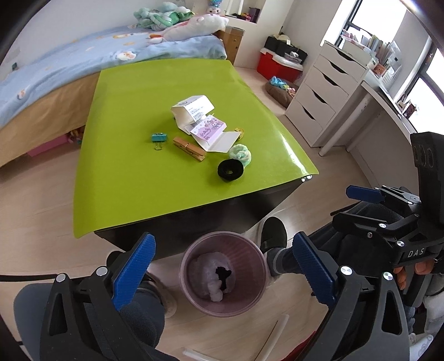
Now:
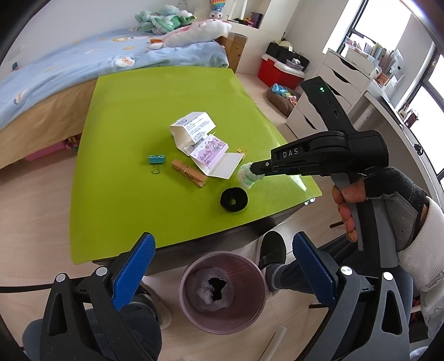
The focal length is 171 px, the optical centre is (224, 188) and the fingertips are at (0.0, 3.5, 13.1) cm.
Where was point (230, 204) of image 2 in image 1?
[227, 174]
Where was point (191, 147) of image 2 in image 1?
[191, 126]
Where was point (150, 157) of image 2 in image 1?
[153, 136]
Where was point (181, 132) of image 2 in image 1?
[182, 113]
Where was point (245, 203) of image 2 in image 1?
[241, 172]
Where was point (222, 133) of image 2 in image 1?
[221, 114]
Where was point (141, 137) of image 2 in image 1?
[145, 119]
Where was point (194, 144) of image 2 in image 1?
[194, 123]
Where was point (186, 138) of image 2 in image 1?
[186, 119]
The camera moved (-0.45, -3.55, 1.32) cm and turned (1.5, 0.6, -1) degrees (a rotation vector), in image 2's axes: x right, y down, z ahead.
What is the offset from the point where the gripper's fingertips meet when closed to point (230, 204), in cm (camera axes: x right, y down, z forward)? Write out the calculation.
Match in image 1: (227, 174)
Lens distortion: small
Corrected for the turn = (227, 174) rotated by (-1.5, -0.6, 1) degrees = (225, 179)
Disparity in y = 179 - 204 = -25 px
Pixels from centre = 179 - 188 = -9 px
Depth = (focal length * move down - pixels from centre * move ahead) / disparity = (171 * (-3.55) - (-9) * 1.32) / (-25) = (-607.05 - (-11.88)) / (-25) = -595.17 / (-25) = 23.8 cm
Right of the camera = (x - centre x) * depth / focal length = (230 - 224) * 23.8 / 171 = 0.8 cm
Down from the camera = (y - centre y) * depth / focal length = (204 - 188) * 23.8 / 171 = 2.2 cm
Offset = (right, down, depth) - fingertips = (0.8, 2.2, 23.8) - (0.0, 3.5, 13.1) = (0.8, -1.3, 10.7) cm
Would closing now pinch that exact spot? no
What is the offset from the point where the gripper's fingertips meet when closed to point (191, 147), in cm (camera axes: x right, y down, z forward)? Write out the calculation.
Match in image 1: (191, 126)
Lens distortion: too large to triangulate
Depth by eye ~ 27.3 cm
Right of the camera ~ -5.4 cm
Down from the camera ~ -6.7 cm
Offset = (right, down, depth) - fingertips = (-5.4, -6.7, 27.3) - (0.0, 3.5, 13.1) = (-5.4, -10.2, 14.2) cm
Would closing now pinch that exact spot? no
